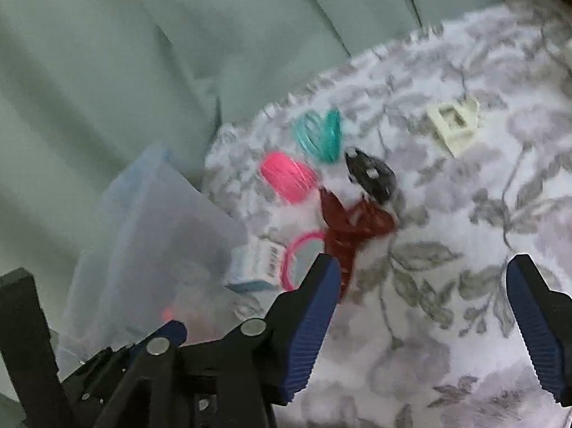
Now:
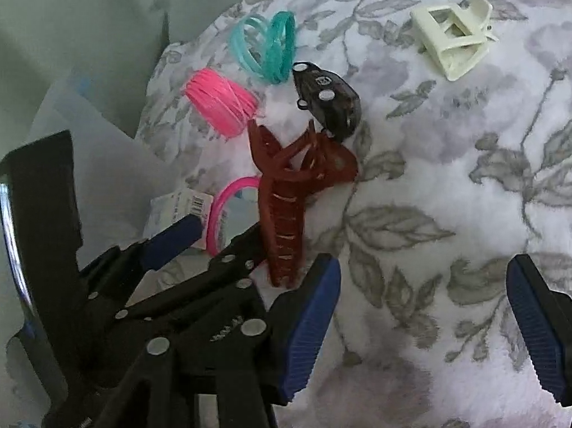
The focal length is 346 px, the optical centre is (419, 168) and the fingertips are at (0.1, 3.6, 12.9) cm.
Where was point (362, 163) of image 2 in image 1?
[399, 217]
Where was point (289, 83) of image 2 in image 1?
[341, 163]
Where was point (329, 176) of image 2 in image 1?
[377, 226]
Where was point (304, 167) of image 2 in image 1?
[358, 224]
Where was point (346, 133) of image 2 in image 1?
[386, 199]
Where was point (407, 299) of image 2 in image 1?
[433, 299]
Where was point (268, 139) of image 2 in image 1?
[336, 203]
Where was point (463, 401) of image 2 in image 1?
[472, 362]
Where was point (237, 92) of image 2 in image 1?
[302, 170]
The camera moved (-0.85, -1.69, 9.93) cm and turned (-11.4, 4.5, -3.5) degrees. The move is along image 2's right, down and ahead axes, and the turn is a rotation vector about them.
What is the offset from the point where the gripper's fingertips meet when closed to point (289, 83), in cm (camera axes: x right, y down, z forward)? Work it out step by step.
Same point in image 1: (341, 163)
Lens distortion: too large to triangulate
Estimated depth ~ 26.8 cm
Right of the camera ~ -10.9 cm
Down from the camera ~ -7.1 cm
Offset = (right, down, depth) - fingertips = (-10.9, -7.1, 26.8) - (0.1, 3.6, 12.9) = (-11.0, -10.7, 13.9) cm
Between the fingers? no
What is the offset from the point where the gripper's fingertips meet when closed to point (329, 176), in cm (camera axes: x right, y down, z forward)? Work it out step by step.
Same point in image 1: (377, 226)
Lens distortion: small
With the camera's turn undone = (377, 226) rotated by (11.4, -4.5, 3.5) degrees = (348, 153)
Parallax in y = 153 - 176 = -23 px
Pixels from centre = 153 - 168 = -15 px
Depth = (focal length * move down - pixels from centre * move ahead) / parallax = (346 * (-1.69) - (-15) * 9.93) / (-23) = (-584.74 - (-148.95)) / (-23) = -435.79 / (-23) = 18.9 cm
Right of the camera ~ -5.1 cm
Down from the camera ~ 0.4 cm
Offset = (right, down, depth) - fingertips = (-5.1, 0.4, 18.9) - (0.1, 3.6, 12.9) = (-5.2, -3.2, 6.0) cm
Between the fingers? no
